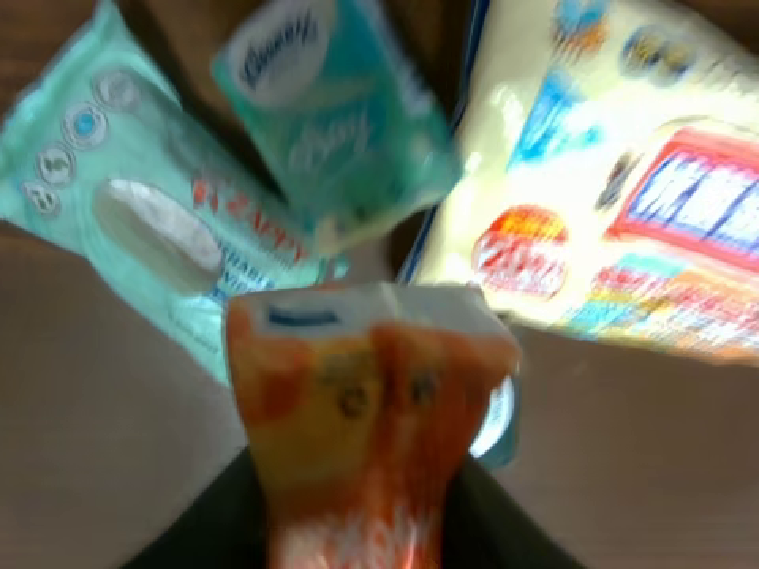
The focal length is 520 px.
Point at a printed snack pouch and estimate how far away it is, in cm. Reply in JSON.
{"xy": [370, 364], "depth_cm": 7.1}
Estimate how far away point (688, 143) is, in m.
0.158
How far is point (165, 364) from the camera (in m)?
0.211
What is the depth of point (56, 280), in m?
0.197
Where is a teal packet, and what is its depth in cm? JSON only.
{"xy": [103, 173], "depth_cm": 15.6}
